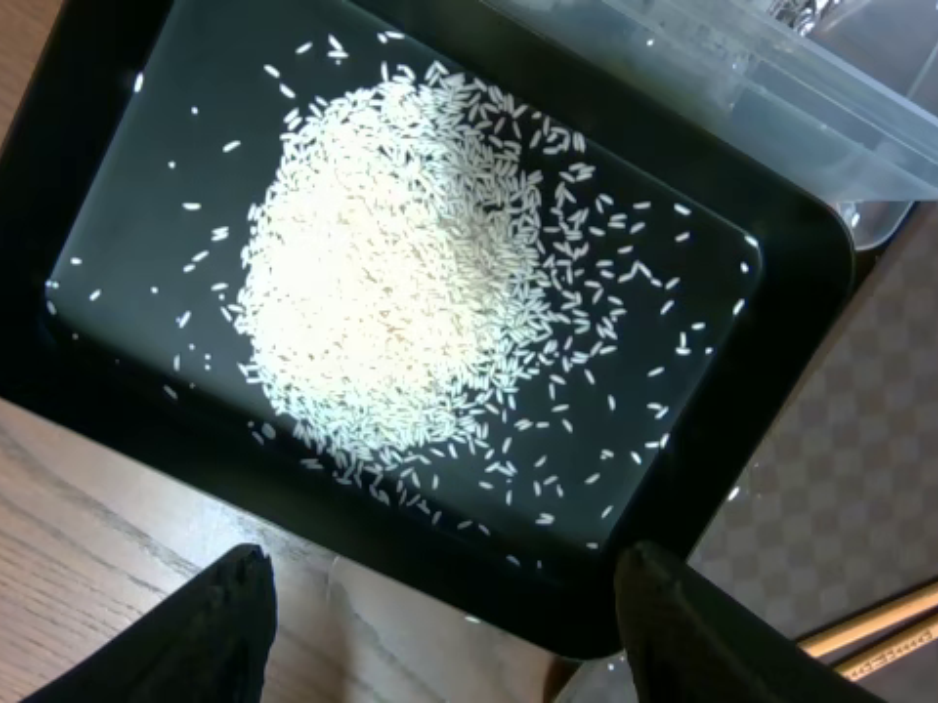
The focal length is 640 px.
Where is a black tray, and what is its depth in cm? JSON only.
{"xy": [77, 362], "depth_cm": 24.8}
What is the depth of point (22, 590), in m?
0.267
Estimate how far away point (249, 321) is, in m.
0.250
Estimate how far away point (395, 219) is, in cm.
24.7
